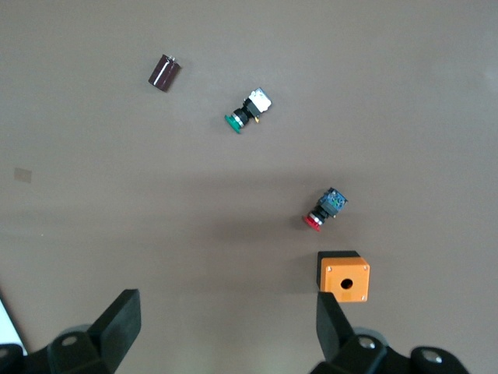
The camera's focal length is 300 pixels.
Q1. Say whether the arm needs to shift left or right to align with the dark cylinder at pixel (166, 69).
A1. left

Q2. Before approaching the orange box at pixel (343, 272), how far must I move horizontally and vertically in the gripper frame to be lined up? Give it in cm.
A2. right: 17.7 cm; down: 12.9 cm

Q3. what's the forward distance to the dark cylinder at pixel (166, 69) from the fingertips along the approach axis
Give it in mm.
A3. approximately 351 mm

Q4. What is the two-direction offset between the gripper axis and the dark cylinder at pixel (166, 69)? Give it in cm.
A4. left: 12.2 cm; up: 21.3 cm

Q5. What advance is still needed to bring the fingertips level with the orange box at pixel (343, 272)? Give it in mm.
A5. approximately 350 mm

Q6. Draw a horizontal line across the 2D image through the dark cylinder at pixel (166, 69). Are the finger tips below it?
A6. yes

